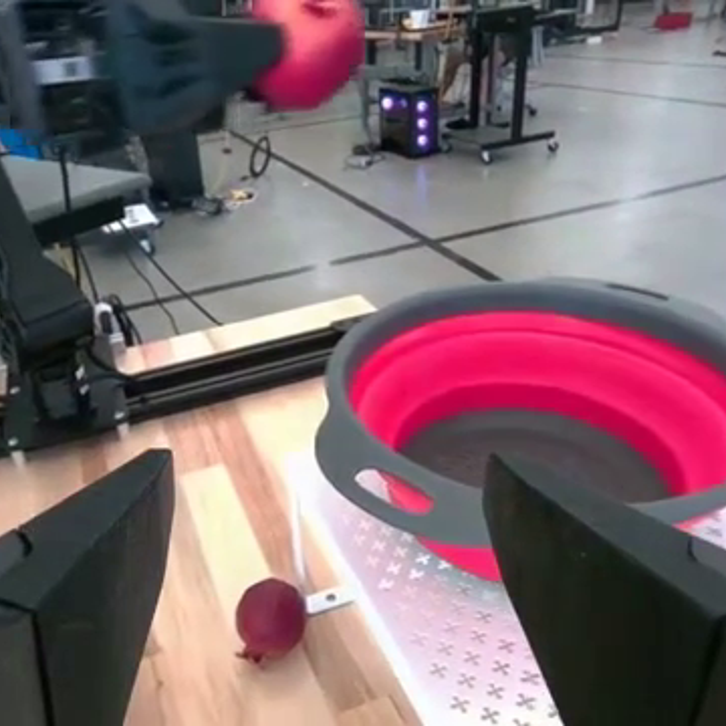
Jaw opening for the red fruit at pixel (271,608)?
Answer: 4.5 cm
